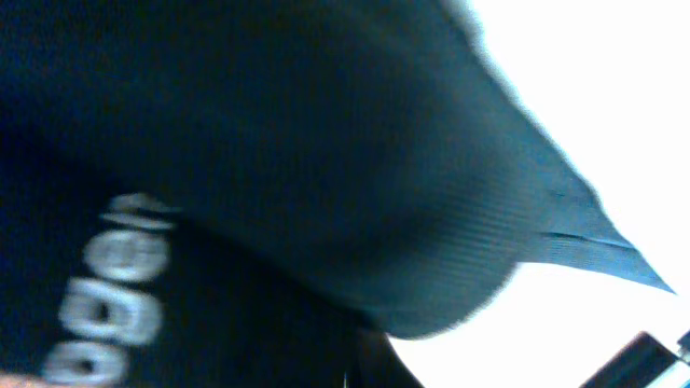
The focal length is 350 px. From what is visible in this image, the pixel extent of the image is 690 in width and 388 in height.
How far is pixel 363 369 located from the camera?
0.199 ft

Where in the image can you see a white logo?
[127, 255]
